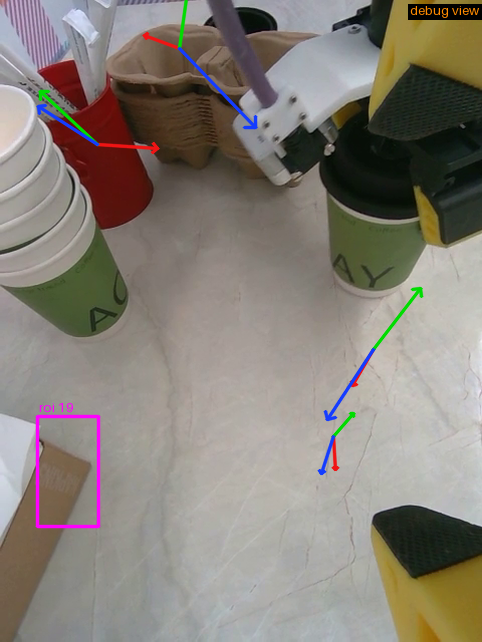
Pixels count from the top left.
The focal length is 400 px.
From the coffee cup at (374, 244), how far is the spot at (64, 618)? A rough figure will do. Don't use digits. Thirty centimetres.
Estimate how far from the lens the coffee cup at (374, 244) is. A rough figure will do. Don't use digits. Twenty-five centimetres.
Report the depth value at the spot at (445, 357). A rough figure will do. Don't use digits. Twenty-eight centimetres.
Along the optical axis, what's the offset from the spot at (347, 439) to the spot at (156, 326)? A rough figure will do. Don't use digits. Seven centimetres.
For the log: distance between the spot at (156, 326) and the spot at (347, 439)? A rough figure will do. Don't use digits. Eighteen centimetres.
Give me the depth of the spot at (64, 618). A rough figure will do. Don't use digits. Twenty-three centimetres.
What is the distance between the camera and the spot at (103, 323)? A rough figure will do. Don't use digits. Thirty-one centimetres.
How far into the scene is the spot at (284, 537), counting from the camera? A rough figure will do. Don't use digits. Twenty-four centimetres.
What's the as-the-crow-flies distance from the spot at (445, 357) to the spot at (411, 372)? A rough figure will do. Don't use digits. Three centimetres.
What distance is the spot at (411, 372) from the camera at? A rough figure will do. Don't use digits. Twenty-eight centimetres.
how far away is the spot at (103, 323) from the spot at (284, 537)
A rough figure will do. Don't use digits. Twenty centimetres.
